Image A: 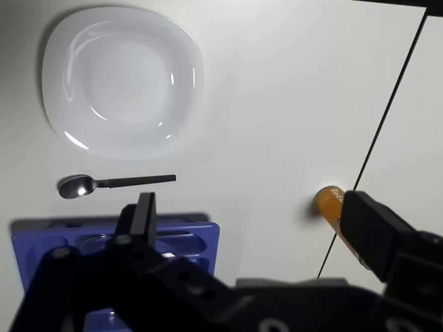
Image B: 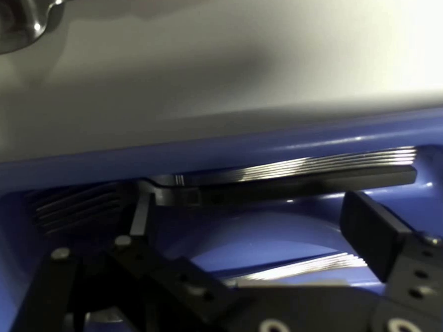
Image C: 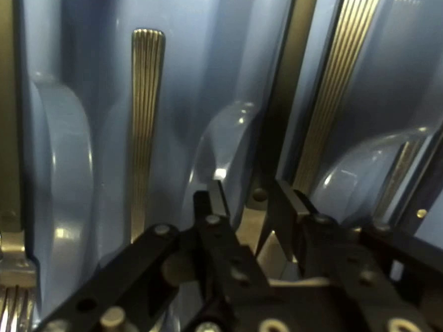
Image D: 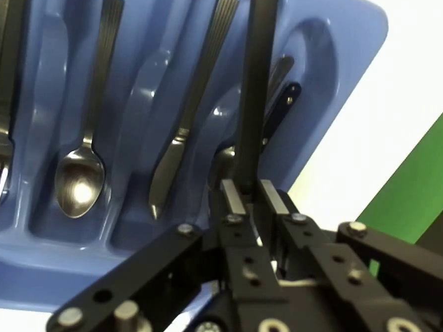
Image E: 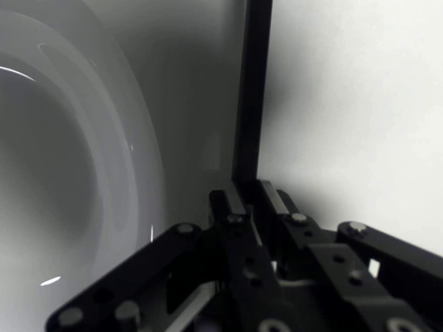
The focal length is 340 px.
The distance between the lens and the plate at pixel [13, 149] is 184 millimeters.
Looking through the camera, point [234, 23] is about 169 millimeters away.
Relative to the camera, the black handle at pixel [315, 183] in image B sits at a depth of 185 millimeters.
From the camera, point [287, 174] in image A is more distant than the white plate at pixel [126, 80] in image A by 149 millimeters.
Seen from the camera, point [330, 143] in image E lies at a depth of 186 millimeters.
